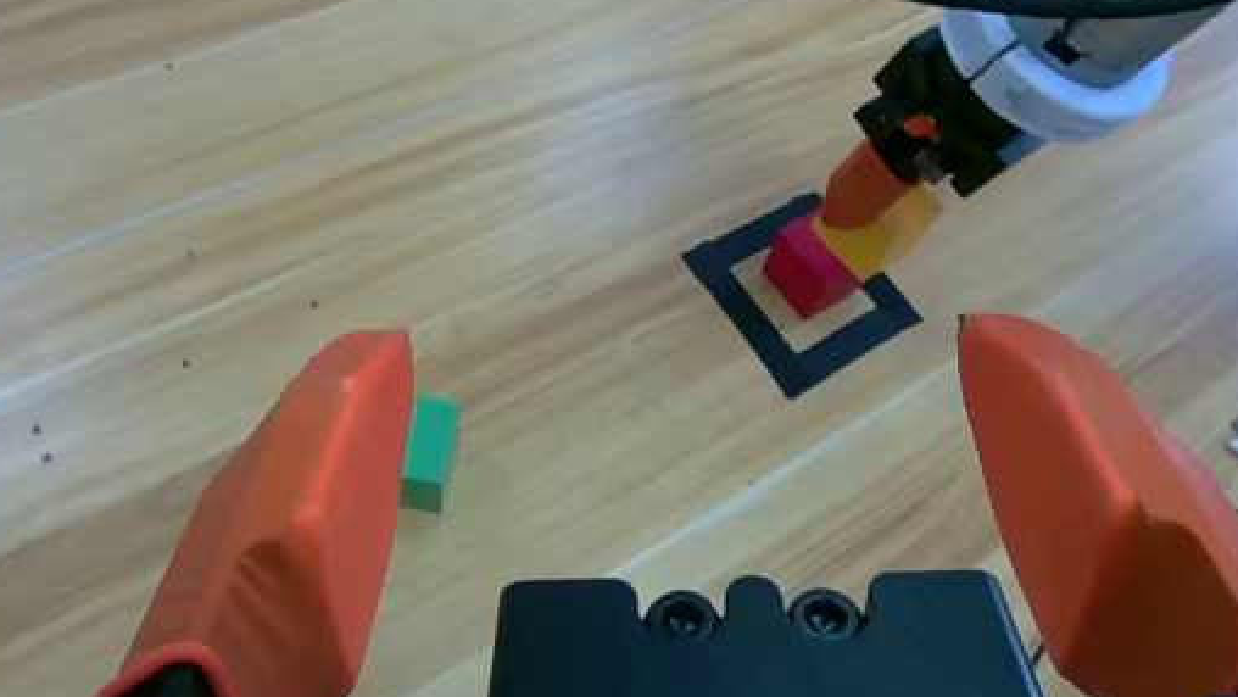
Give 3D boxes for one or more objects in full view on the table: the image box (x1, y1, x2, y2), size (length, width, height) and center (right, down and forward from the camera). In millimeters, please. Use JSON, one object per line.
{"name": "red cube", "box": [763, 214, 860, 319], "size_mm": [48, 24, 47], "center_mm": [102, -41, 519]}

